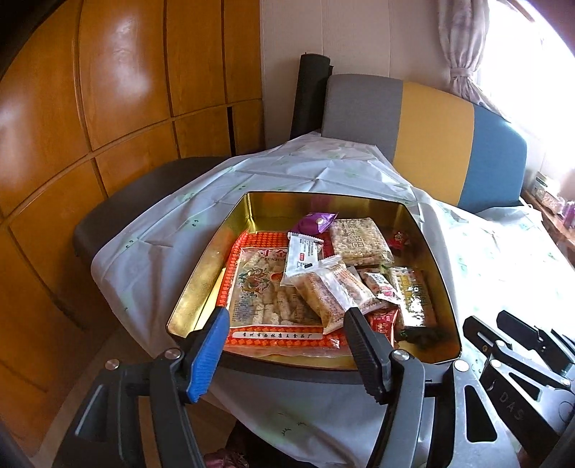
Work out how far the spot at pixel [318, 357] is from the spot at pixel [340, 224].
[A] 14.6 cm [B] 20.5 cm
B
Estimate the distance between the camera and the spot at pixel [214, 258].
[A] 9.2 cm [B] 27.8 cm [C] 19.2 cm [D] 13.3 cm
B
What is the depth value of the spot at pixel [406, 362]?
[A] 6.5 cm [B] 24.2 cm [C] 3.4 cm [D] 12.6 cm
A
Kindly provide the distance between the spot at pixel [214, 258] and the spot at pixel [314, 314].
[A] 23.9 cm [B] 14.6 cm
B
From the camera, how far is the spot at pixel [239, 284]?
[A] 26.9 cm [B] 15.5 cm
A
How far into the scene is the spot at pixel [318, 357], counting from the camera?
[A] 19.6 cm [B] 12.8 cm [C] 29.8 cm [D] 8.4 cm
A
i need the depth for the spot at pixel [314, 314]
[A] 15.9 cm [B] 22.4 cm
B
